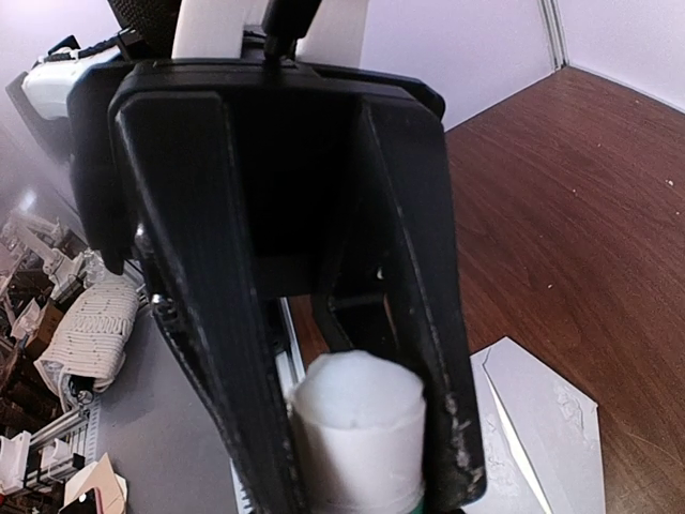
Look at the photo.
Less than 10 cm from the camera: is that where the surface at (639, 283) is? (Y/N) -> N
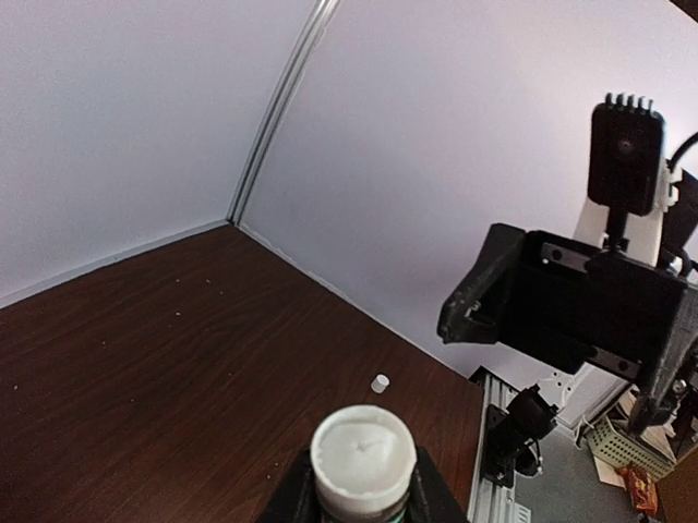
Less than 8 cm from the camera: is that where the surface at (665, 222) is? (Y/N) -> N
